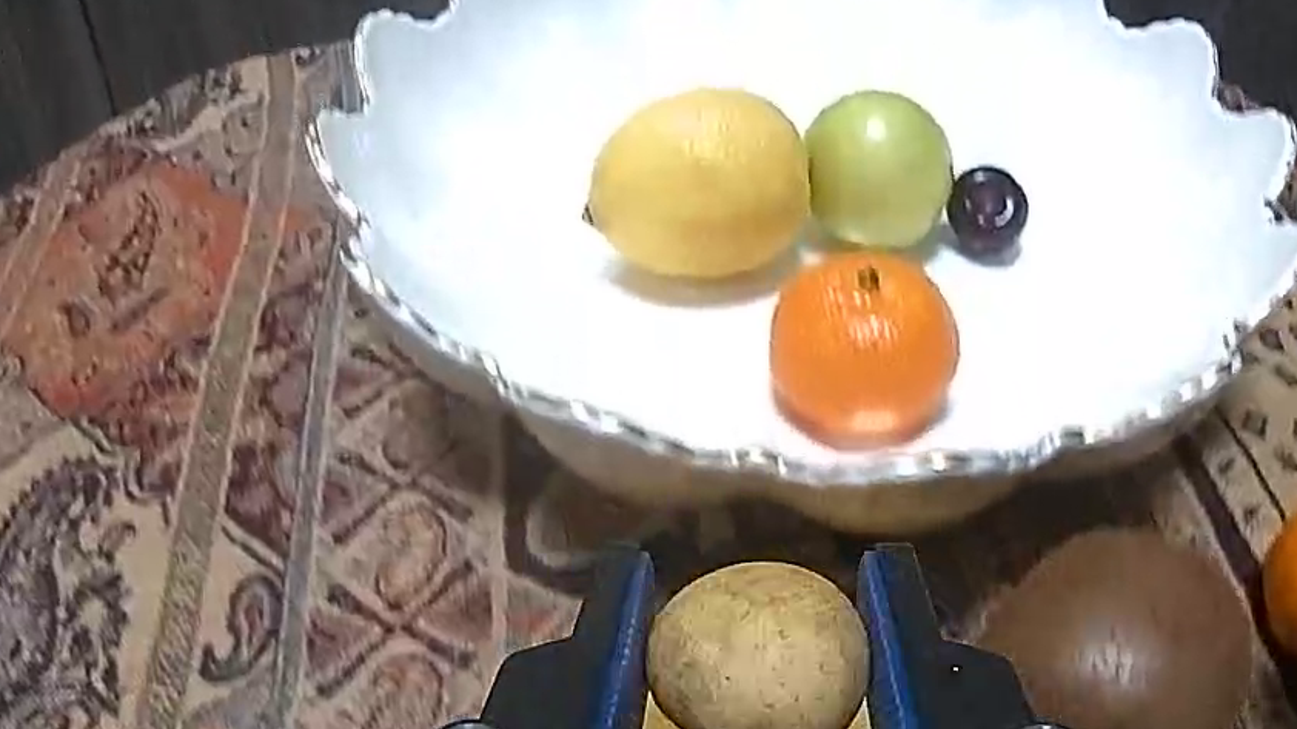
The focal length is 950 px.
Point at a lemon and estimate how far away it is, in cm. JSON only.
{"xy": [701, 191], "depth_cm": 24.6}
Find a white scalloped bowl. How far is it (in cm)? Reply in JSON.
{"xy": [1129, 295], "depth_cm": 27.1}
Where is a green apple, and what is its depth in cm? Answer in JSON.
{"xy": [881, 164], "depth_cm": 26.7}
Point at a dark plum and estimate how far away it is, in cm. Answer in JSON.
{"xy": [983, 211], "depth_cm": 28.1}
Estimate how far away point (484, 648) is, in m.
0.20
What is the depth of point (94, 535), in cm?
20.1
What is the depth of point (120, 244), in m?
0.29
